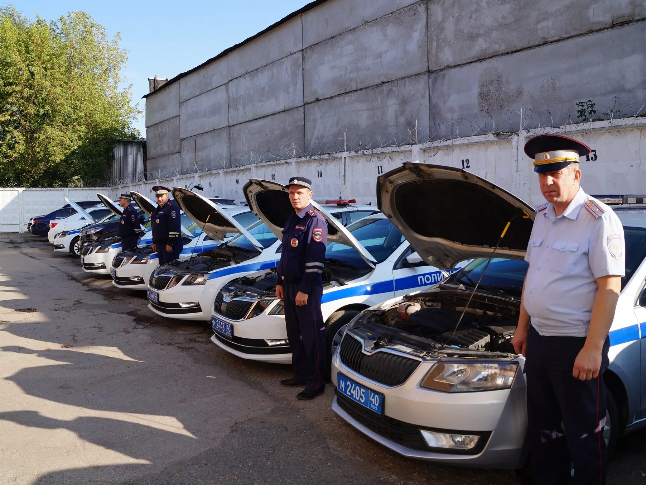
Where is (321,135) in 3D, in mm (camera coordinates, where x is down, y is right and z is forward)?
(-3033, -47, 15325)

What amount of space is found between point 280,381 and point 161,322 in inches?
124

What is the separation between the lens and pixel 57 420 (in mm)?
4196

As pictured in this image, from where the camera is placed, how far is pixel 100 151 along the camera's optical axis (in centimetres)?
3066

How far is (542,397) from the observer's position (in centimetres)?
278

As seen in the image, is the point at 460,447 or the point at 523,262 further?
the point at 523,262

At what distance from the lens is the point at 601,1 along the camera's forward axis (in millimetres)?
9102

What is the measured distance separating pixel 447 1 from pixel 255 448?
10.8m

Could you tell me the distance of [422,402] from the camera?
9.94 feet

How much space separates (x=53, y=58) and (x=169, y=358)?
28.5m

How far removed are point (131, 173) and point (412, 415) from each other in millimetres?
28719

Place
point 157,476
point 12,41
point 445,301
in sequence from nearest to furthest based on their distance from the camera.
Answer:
point 157,476 → point 445,301 → point 12,41

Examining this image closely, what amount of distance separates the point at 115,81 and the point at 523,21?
103 feet

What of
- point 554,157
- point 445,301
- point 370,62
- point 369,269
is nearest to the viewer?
point 554,157

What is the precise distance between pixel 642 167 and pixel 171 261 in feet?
21.8

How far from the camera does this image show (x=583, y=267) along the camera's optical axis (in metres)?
2.62

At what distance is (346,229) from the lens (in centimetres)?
512

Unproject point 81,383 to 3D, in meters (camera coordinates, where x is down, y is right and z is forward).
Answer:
(1.33, -2.28, 5.06)

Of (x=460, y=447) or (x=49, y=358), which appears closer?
(x=460, y=447)

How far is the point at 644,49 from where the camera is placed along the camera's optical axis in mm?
8607

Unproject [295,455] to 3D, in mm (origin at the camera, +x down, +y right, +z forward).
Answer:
(1412, -185, 3591)

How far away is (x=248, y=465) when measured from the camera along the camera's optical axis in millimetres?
3454
